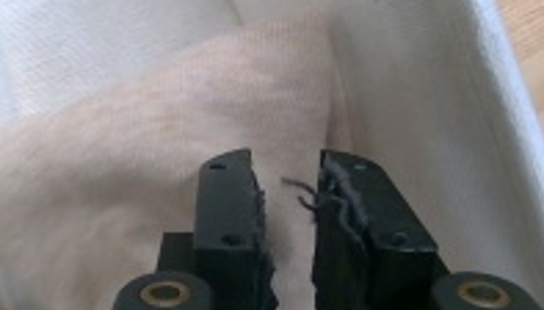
<question>I need the actual distance from the point at (307, 17) to the beige cloth at (98, 222), not the on-screen one. Use cm. A rough figure will do.</question>
<answer>6 cm</answer>
<question>Along the viewing direction, how far away is the point at (59, 305), in cm? A rough figure will do.</question>
<answer>14 cm</answer>
<question>nearer the camera? the beige cloth at (98, 222) or the point at (385, 297)</question>
<answer>the point at (385, 297)</answer>
<question>How far into the scene is the point at (517, 109), counting from the camera, in cm? A rough figure will do.</question>
<answer>8 cm</answer>
<question>Of the point at (75, 45) and the point at (363, 92), which lies nearer to the camera?</question>
<answer>the point at (363, 92)</answer>
<question>What's the camera's distance to the point at (120, 217), in cm? A rough figure will do.</question>
<answer>13 cm</answer>
<question>Can you estimate how far the point at (517, 109) is from the point at (363, 92), in cm? A rough figure will do.</question>
<answer>4 cm</answer>
<question>So how far away from us is the point at (307, 17) in this picture, in cm? A rough figure will do.</question>
<answer>13 cm</answer>
